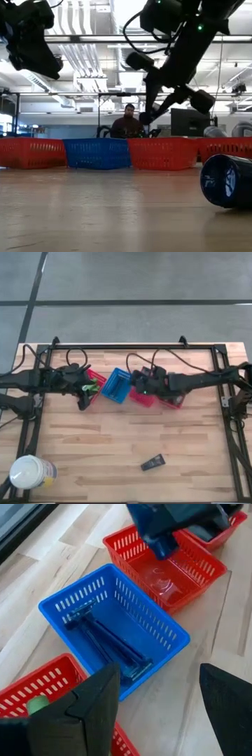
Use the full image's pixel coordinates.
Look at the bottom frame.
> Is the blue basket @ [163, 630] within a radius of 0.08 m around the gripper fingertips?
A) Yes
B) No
B
